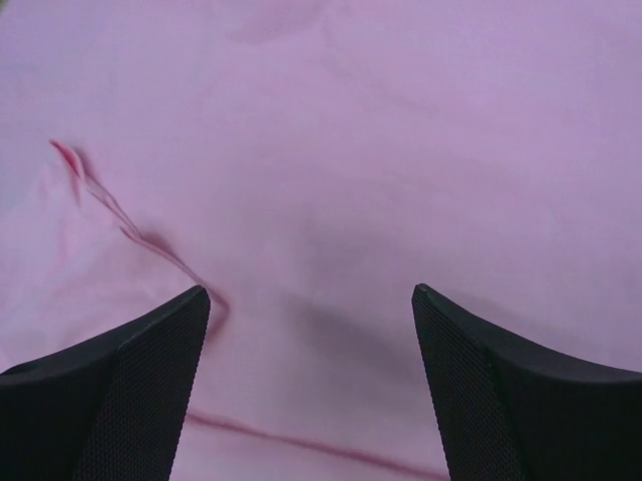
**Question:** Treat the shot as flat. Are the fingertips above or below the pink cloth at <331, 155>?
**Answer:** Below.

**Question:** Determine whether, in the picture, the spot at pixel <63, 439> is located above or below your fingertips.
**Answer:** Below.

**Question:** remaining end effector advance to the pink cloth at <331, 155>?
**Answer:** Roughly 82 mm.

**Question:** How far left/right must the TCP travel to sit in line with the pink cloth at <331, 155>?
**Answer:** Right 11 mm.

